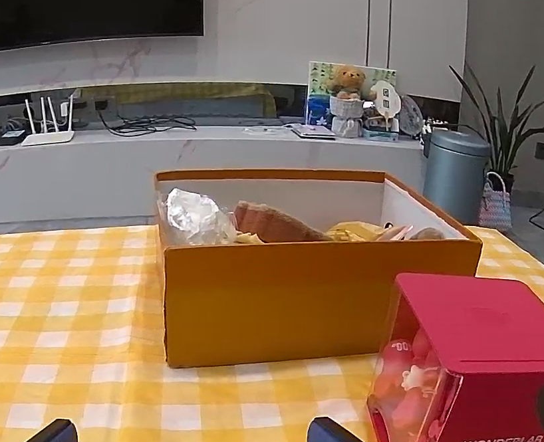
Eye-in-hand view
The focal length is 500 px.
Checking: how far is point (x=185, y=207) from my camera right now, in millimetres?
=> ~421 mm.
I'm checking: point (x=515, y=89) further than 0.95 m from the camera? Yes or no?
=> Yes.
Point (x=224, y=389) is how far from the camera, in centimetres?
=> ~37.8 cm.
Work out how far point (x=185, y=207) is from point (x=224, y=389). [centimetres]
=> ~15.7 cm.
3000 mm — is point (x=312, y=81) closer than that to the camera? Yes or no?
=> Yes.
